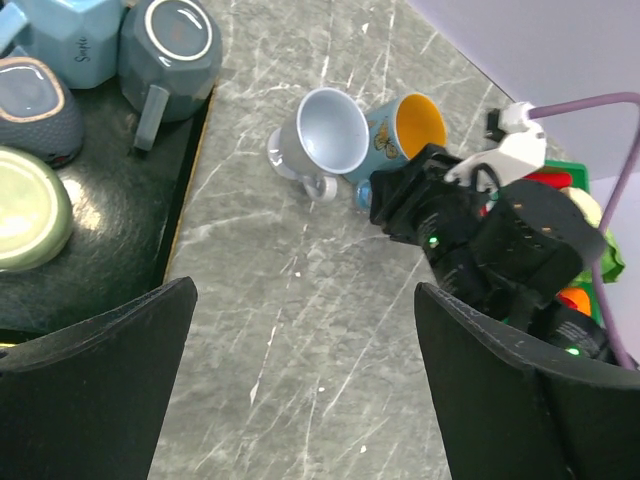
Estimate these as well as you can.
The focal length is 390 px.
> whats closer to the camera point (162, 400) or point (209, 346)
(A) point (162, 400)
(B) point (209, 346)
(A) point (162, 400)
> How far is point (342, 80) from where the picture was taken?
(A) 31.6 cm
(B) 51.6 cm
(B) 51.6 cm
> farther from camera: point (342, 240) or point (498, 88)?
(A) point (498, 88)
(B) point (342, 240)
(A) point (498, 88)
> Give me the depth of point (205, 419).
(A) 179.4 cm
(B) 39.8 cm
(C) 18.7 cm
(D) 84.5 cm
(B) 39.8 cm
> Are the camera and point (342, 128) separated by more than 100 cm?
(A) No
(B) Yes
(A) No
> Report the point-to-point distance between point (209, 346) and point (498, 88).
(A) 65.8 cm
(B) 145.8 cm
(C) 44.2 cm
(D) 97.9 cm
(A) 65.8 cm
